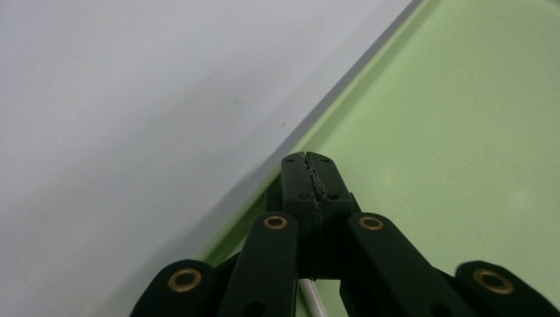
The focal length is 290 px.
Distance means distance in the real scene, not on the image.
The distance of the point at (353,139) from the point at (328,256) is about 6.7 cm.
The Euclidean distance from the point at (53,182) to the point at (351,86) measures 13.2 cm.
For the point at (445,144) versus the point at (328,256), closer to the camera is the point at (328,256).
Of the point at (355,27) and the point at (351,86), the one farther from the camera is the point at (355,27).
The estimated depth of the point at (53,182) from the camera is 11.3 cm.
